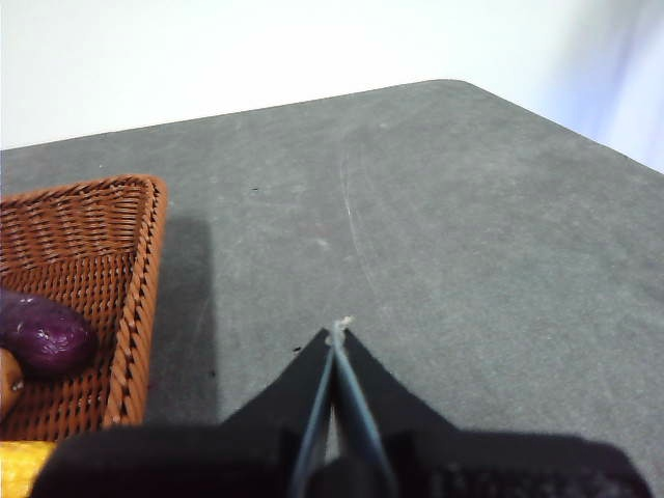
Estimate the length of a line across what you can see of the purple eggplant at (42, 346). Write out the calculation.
Actual span: about 4.2 cm
Edges: (36, 376), (52, 301)
Span in the image = sqrt((52 - 36)^2 + (376 - 301)^2) = 77 px
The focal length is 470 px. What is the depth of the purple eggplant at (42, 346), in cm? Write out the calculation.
Depth = focal length * actual span / span in the image = 470 * 4.2 / 77 = 25.6 cm
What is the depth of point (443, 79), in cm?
78.0
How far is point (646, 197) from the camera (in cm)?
41.2
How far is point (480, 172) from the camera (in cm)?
47.8
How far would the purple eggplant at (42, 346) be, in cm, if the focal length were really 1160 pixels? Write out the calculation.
Depth = focal length * actual span / span in the image = 1160 * 4.2 / 77 = 63.3 cm
